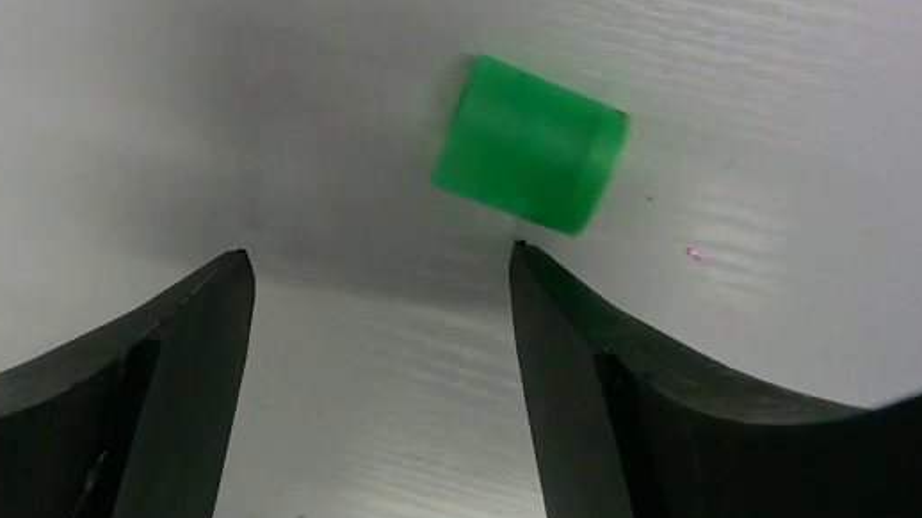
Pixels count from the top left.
the small green cap width across	0.032 meters
the small green cap camera depth	0.134 meters
